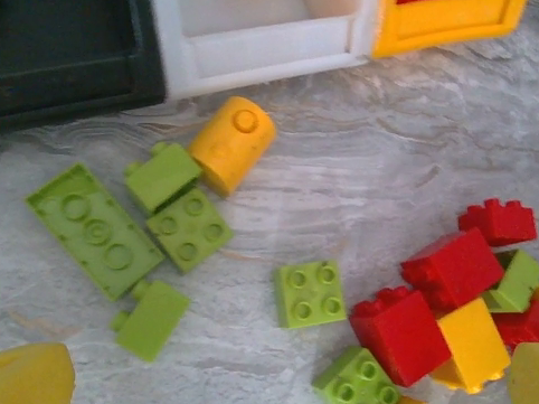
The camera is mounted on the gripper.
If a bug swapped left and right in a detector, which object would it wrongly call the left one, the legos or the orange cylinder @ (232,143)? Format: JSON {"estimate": "the legos"}
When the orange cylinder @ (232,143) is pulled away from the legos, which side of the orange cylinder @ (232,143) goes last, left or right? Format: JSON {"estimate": "right"}
